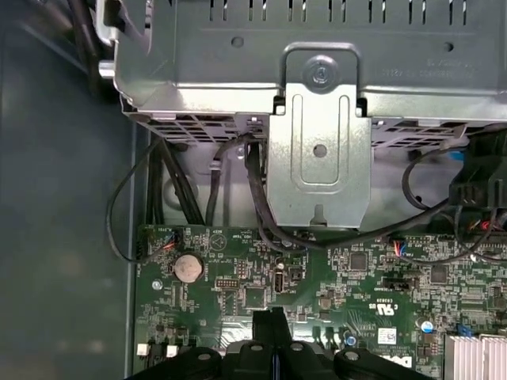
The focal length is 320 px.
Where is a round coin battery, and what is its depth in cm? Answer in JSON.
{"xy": [188, 268], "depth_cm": 22.5}
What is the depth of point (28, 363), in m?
0.125
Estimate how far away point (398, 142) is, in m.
0.212
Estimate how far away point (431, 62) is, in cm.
14.6
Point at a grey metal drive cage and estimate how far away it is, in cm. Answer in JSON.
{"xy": [317, 142], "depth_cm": 14.8}
